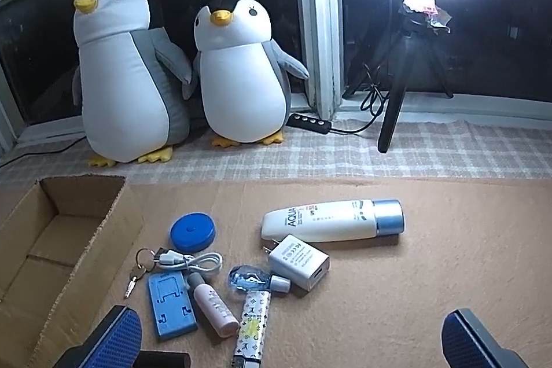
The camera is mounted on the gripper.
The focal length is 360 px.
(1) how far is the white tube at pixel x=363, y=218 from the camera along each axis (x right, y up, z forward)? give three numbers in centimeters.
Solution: (7.2, -1.2, 34.6)
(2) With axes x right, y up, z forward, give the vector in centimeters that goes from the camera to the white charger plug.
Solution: (0.5, -4.8, 32.2)
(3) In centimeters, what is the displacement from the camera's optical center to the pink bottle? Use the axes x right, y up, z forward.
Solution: (-7.4, -8.0, 30.4)
